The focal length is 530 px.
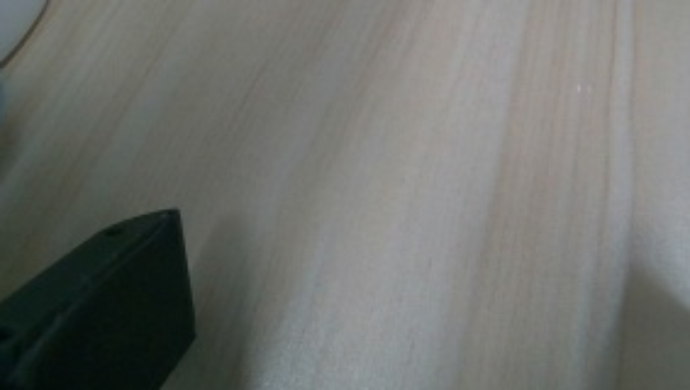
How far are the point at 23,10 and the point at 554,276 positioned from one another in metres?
0.131

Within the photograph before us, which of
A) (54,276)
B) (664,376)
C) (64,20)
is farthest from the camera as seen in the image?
(64,20)

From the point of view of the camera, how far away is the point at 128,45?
13.2 centimetres

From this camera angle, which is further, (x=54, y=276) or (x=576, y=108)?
(x=576, y=108)

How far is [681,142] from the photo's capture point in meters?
0.110

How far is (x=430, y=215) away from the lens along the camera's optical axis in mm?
106

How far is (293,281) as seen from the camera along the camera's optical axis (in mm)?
102

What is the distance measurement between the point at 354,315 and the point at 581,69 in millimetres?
78

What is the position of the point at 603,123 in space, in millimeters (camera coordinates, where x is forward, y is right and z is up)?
(113, 58, 16)

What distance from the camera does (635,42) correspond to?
0.123 meters

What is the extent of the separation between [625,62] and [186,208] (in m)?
0.105

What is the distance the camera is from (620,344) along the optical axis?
0.092 metres

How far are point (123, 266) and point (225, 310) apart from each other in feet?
0.105

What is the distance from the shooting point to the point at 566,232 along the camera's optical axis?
0.102m

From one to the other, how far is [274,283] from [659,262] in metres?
0.075

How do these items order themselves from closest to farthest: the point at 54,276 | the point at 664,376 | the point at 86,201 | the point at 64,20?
1. the point at 54,276
2. the point at 664,376
3. the point at 86,201
4. the point at 64,20

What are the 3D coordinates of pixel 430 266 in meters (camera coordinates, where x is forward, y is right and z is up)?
(0.101, 0.017, -0.014)

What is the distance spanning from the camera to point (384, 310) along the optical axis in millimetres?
98

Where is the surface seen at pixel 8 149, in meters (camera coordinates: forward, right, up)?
(0.120, -0.072, 0.010)

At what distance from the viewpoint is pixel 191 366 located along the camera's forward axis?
0.317ft

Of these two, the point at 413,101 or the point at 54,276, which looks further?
the point at 413,101

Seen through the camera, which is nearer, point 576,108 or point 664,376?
point 664,376
